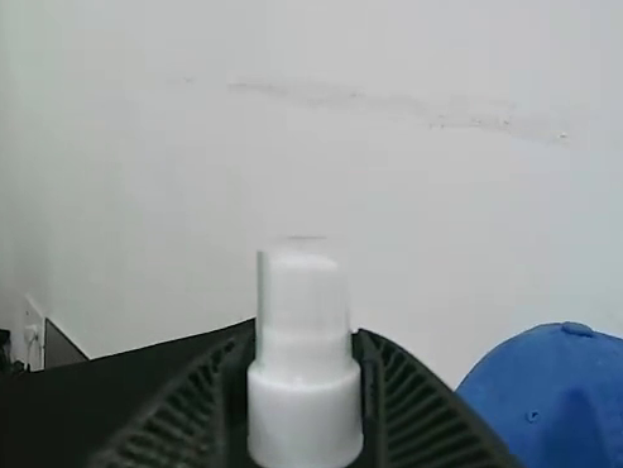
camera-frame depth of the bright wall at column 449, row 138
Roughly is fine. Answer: Roughly 18 inches
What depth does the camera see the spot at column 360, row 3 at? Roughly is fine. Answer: Roughly 20 inches
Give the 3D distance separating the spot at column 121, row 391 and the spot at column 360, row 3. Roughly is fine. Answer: Roughly 15 inches
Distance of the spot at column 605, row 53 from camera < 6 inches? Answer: No
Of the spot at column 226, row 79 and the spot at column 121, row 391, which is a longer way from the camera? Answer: The spot at column 226, row 79
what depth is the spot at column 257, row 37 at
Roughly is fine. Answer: Roughly 24 inches
